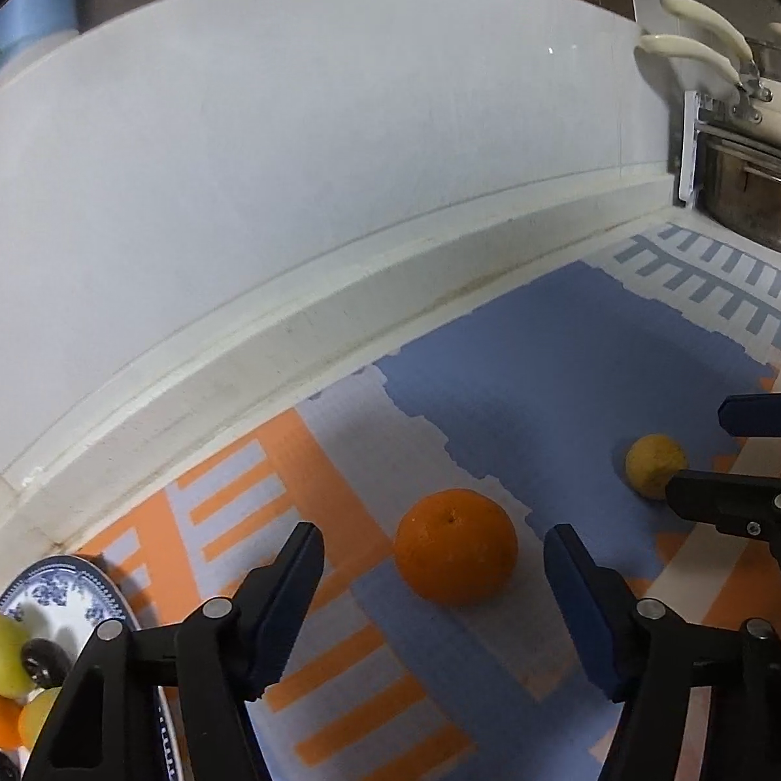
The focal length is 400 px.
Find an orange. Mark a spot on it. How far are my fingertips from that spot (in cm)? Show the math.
Where the fingertips would meet: pixel (432, 531), depth ≈ 13.1 cm
Orange: pixel (455, 546), depth ≈ 11.4 cm
Forward = object depth - fingertip depth = 11.4 - 13.1 = -1.7 cm
Right of the fingertips ≈ 0.7 cm
Down from the fingertips ≈ 0.0 cm
Straight-line distance = √(forward² + right² + down²) = √((-1.7)² + 0.7² + 0.0²) = 1.8 cm
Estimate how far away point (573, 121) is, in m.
0.262
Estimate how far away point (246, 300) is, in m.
0.201
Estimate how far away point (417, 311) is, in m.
0.260
